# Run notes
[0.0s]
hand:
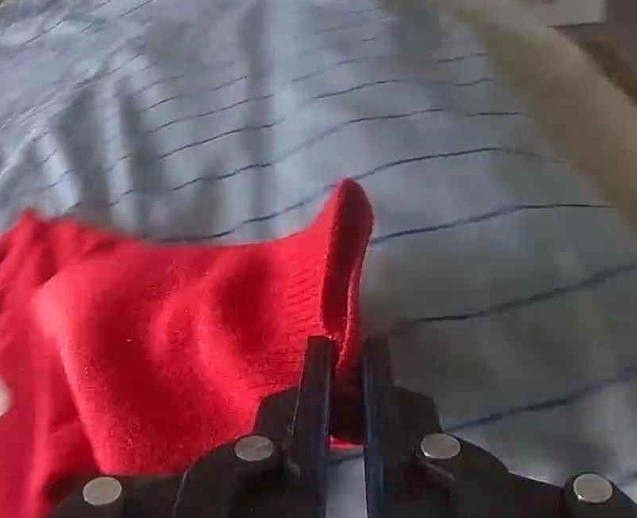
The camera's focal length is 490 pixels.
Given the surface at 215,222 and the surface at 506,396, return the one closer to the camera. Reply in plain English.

Of the surface at 215,222 and the surface at 506,396, the lower depth value goes to the surface at 506,396.

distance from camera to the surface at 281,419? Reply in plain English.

Relative to the camera, the surface at 281,419 sits at a depth of 8.9 cm.

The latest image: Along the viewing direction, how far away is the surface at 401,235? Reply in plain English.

The camera is separated from the surface at 401,235 by 24.1 cm.

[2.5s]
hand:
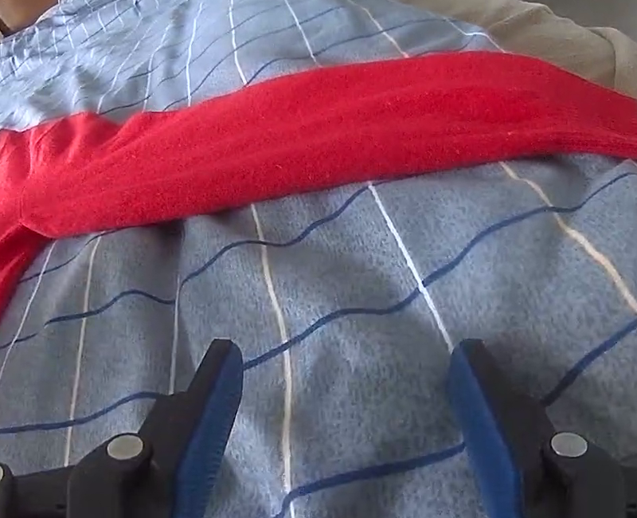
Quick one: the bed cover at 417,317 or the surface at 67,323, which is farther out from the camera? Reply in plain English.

Comparing the bed cover at 417,317 and the surface at 67,323, the more distant object is the surface at 67,323.

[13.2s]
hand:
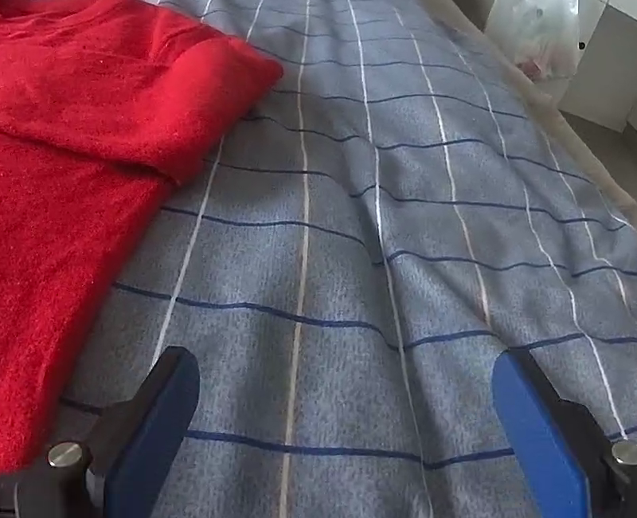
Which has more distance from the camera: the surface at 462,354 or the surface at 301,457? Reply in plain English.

Between the surface at 301,457 and the surface at 462,354, the more distant from the lens is the surface at 462,354.

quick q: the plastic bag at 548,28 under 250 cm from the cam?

yes

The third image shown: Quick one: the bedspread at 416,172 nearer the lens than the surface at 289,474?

no

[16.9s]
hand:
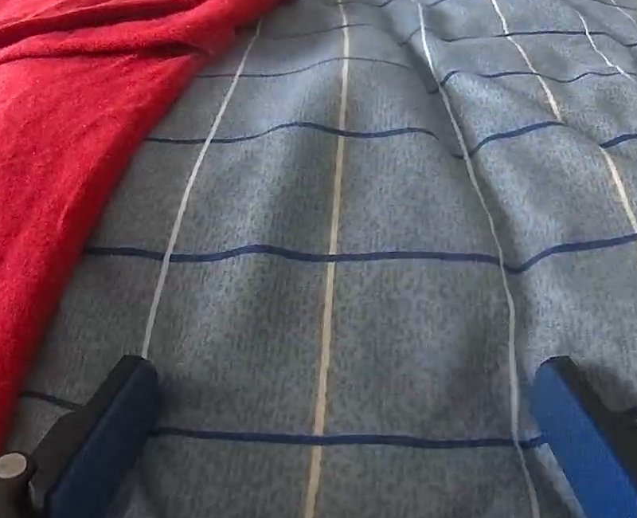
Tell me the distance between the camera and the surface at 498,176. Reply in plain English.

The depth of the surface at 498,176 is 14.8 cm.

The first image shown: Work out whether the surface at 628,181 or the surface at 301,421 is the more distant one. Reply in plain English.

Between the surface at 628,181 and the surface at 301,421, the one lying at greater depth is the surface at 628,181.

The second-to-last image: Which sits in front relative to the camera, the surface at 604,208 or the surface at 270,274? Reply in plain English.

Between the surface at 604,208 and the surface at 270,274, the one that comes first in depth is the surface at 270,274.

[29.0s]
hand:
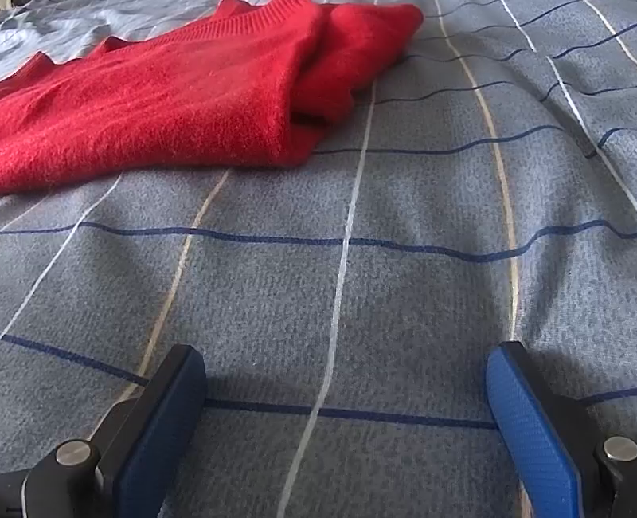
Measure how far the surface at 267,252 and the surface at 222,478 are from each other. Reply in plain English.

The distance from the surface at 267,252 to the surface at 222,478 is 6.8 cm.

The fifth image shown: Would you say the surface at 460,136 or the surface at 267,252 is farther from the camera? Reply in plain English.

Between the surface at 460,136 and the surface at 267,252, the one lying at greater depth is the surface at 460,136.

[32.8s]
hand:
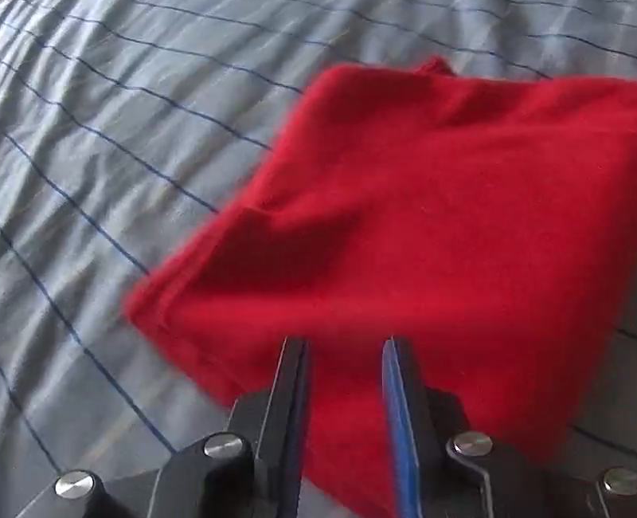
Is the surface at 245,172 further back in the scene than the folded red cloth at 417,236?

yes

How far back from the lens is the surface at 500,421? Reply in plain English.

Seen from the camera, the surface at 500,421 lies at a depth of 14.5 cm.

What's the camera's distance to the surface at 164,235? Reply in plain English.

The range from the camera to the surface at 164,235 is 25.7 cm.

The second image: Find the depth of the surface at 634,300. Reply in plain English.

The z-distance from the camera to the surface at 634,300 is 9.6 cm.

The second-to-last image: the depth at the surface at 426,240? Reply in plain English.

The range from the camera to the surface at 426,240 is 12.8 cm.

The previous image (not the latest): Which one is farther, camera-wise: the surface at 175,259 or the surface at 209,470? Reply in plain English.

As for the surface at 175,259 and the surface at 209,470, the farther away is the surface at 175,259.

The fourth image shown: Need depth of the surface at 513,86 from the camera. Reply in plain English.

The range from the camera to the surface at 513,86 is 18.3 cm.

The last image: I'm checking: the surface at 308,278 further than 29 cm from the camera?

no

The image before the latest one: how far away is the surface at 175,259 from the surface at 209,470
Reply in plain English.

The 3D distance between the surface at 209,470 and the surface at 175,259 comes to 7.1 cm.

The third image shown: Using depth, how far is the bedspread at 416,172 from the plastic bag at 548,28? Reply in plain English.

As the crow flies, the bedspread at 416,172 to the plastic bag at 548,28 is 139.3 cm.

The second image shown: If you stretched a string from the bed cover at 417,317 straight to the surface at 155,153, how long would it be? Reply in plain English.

The surface at 155,153 lies at a distance from the bed cover at 417,317 of about 19.3 cm.

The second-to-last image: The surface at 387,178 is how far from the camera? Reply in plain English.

Relative to the camera, the surface at 387,178 sits at a depth of 15.2 cm.

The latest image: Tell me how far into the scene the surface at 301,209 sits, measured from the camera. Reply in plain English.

Judging by eye, the surface at 301,209 is 21.6 cm from the camera.

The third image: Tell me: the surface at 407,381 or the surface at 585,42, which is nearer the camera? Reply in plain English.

In the comparison between the surface at 407,381 and the surface at 585,42, the closer to the camera is the surface at 407,381.

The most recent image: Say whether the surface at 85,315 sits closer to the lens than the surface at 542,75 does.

yes

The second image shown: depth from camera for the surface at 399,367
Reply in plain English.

Along the camera's viewing axis, the surface at 399,367 is 12.2 cm out.

